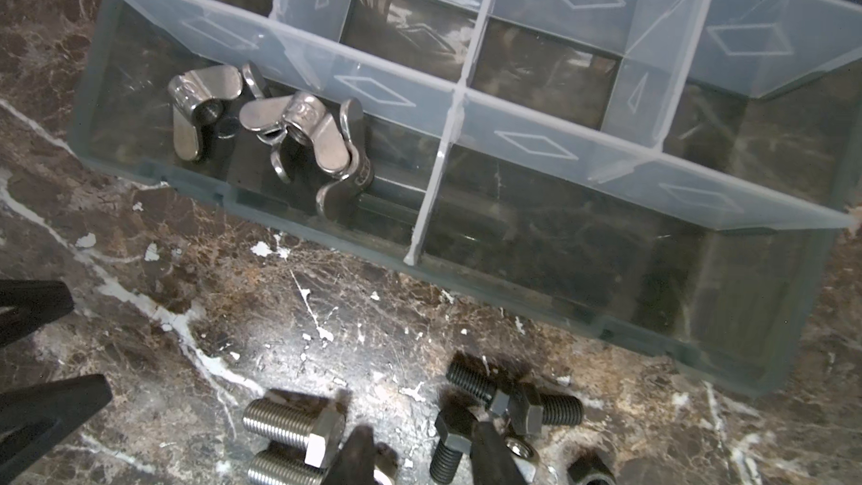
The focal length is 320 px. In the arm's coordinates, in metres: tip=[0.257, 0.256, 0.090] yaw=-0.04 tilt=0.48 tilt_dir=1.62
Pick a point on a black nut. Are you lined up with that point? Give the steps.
Black nut: pixel (590, 480)
Where the gripper would land: (431, 361)
Error right in the image ≈ 0.084 m
Error up in the image ≈ -0.056 m
Image right, in the arm's axes = (cos(yaw), sin(yaw)) = (cos(-0.04), sin(-0.04)) = (0.999, -0.040)
Image up, in the arm's axes = (-sin(yaw), cos(yaw)) = (0.040, 0.999)
Move = error right × image right + error up × image up = 0.084 × (0.999, -0.040) + (-0.056) × (0.040, 0.999) = (0.082, -0.059) m
Goal = tip + move = (0.257, 0.256) + (0.082, -0.059) = (0.339, 0.197) m
Length of the move = √(0.082² + (-0.059)²) = 0.101 m
Lined up (within 0.02 m)? 0.101 ≥ 0.02, so no
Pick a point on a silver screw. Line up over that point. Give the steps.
Silver screw: pixel (285, 424)
Where the gripper would land: (431, 361)
Error right in the image ≈ -0.074 m
Error up in the image ≈ -0.027 m
Image right, in the arm's axes = (cos(yaw), sin(yaw)) = (cos(-0.04), sin(-0.04)) = (0.999, -0.040)
Image up, in the arm's axes = (-sin(yaw), cos(yaw)) = (0.040, 0.999)
Move = error right × image right + error up × image up = -0.074 × (0.999, -0.040) + (-0.027) × (0.040, 0.999) = (-0.075, -0.024) m
Goal = tip + move = (0.257, 0.256) + (-0.075, -0.024) = (0.182, 0.232) m
Length of the move = √((-0.075)² + (-0.024)²) = 0.079 m
Lined up before moving (within 0.02 m)? 0.079 ≥ 0.02, so no
